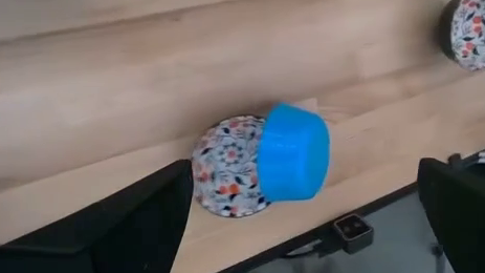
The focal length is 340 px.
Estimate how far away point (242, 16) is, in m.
0.393
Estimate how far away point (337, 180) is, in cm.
50.7
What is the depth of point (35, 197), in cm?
34.6
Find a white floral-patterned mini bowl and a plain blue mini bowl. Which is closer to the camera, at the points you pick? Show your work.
White floral-patterned mini bowl: at (475, 18), depth ≈ 52.5 cm
Plain blue mini bowl: at (292, 151), depth ≈ 35.2 cm
Depths: 35.2 < 52.5
Answer: plain blue mini bowl
